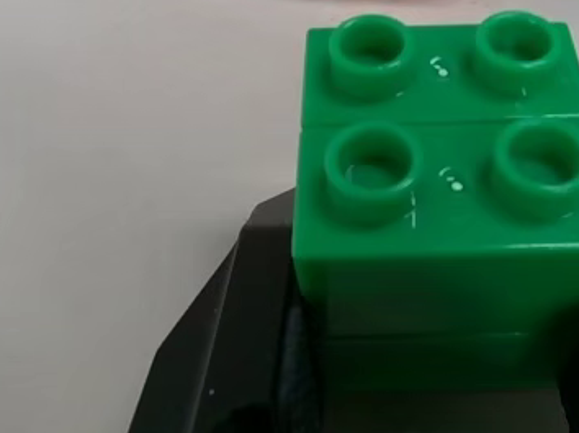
Prompt: What's the depth to the surface at [406, 396]?
Response: 78 mm

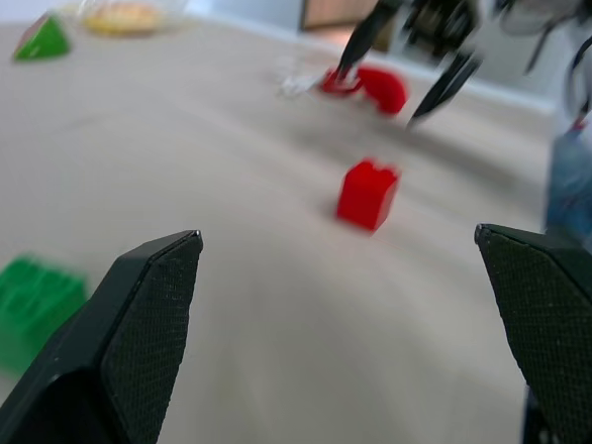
Prompt: What's the depth to the surface at [36, 282]?
Response: 158 mm

